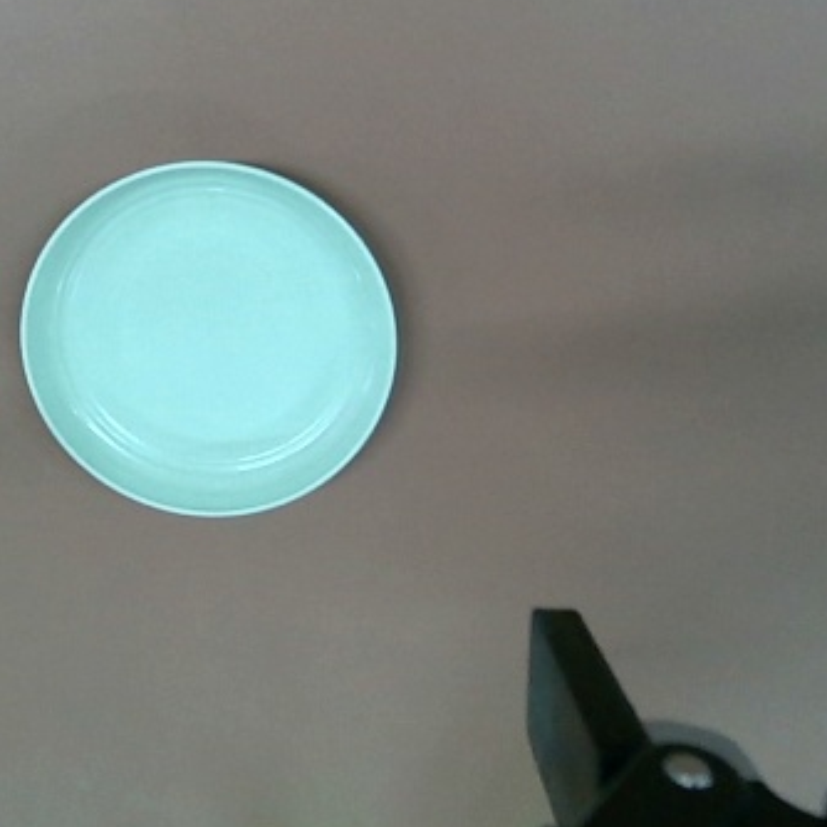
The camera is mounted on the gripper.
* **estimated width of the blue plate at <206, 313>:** 199 mm
